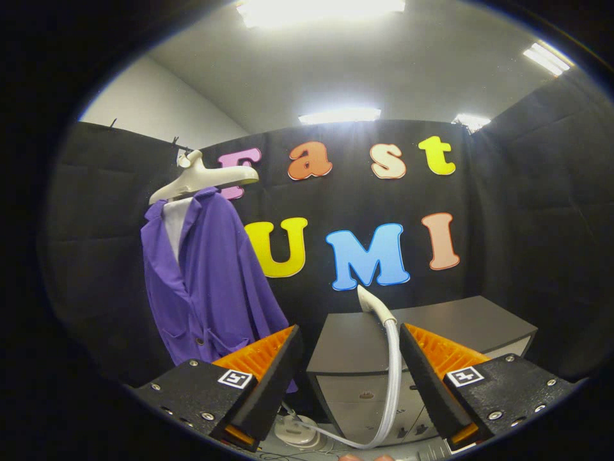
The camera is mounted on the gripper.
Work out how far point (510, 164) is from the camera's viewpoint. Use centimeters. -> 57.6
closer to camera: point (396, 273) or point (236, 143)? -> point (396, 273)
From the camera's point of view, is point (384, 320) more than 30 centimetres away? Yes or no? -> yes
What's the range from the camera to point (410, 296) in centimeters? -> 81.1
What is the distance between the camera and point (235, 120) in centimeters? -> 256.0
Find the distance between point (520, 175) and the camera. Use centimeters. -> 52.3
